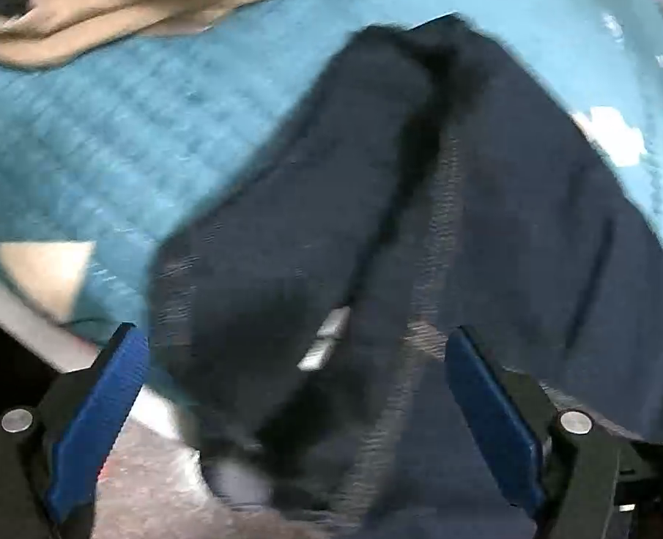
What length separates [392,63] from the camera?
20.4cm

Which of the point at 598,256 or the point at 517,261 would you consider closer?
the point at 517,261

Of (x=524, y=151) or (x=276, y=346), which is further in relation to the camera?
(x=524, y=151)

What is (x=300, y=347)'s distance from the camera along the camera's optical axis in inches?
6.47

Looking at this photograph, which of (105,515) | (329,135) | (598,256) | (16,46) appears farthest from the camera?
(105,515)

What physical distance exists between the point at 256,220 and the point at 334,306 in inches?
1.72

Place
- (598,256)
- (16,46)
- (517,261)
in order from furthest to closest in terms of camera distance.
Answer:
(598,256) → (517,261) → (16,46)

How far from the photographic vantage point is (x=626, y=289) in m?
0.275

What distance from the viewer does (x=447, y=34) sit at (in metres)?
0.226

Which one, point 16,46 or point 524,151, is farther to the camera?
point 524,151

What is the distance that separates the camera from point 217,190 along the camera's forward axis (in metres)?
0.174

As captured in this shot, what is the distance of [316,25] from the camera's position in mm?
215

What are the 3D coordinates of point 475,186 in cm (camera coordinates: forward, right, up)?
(21.1, 7.1, 3.9)

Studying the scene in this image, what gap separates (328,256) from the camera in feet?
0.565

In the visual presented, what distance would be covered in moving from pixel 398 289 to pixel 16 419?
141 millimetres

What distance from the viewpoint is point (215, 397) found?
0.154 metres

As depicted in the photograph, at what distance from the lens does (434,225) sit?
19.1 cm

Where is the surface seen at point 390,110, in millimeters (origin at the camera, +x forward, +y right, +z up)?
(197, 28, 73)

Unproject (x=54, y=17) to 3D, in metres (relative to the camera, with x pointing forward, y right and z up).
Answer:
(0.117, -0.097, 0.086)

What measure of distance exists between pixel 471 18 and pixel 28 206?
31.3cm

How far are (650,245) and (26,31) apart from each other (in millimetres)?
433

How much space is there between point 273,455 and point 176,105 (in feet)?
0.474

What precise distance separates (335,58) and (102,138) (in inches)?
4.78
